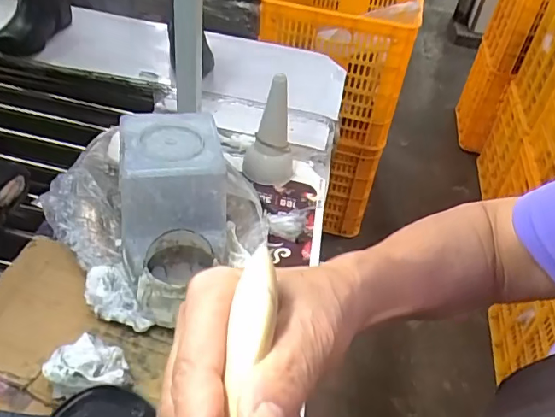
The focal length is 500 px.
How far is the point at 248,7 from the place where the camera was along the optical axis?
1343 millimetres

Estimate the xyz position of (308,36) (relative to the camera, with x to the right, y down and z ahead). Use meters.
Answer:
(0.079, -0.437, 1.261)

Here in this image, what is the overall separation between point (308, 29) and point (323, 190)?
0.657m

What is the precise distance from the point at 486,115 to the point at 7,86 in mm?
1815

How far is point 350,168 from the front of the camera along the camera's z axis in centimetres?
155.6

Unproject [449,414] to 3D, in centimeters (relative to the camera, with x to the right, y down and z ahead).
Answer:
(46.6, 55.6, 134.3)

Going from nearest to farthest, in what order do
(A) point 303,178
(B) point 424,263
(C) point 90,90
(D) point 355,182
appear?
(B) point 424,263 < (A) point 303,178 < (C) point 90,90 < (D) point 355,182

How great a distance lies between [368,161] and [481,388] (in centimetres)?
72.5

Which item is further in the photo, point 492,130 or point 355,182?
point 492,130

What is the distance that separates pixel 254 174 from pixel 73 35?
0.598 meters

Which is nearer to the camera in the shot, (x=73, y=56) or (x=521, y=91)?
(x=73, y=56)

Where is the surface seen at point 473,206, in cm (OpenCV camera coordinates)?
(15.4, -0.2, 38.9)

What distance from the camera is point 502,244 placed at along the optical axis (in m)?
0.357

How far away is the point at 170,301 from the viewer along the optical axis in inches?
17.43

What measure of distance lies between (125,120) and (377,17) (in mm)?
846

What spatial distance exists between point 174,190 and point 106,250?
0.435 ft

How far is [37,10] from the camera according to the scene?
3.099ft

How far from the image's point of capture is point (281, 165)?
27.42 inches

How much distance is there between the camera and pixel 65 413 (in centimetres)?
31.5

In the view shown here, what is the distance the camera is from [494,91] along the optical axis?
201.4 cm

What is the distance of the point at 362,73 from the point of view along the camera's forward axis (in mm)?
1318

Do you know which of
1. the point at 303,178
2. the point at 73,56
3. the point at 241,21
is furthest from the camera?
the point at 241,21

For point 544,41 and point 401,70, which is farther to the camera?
point 544,41
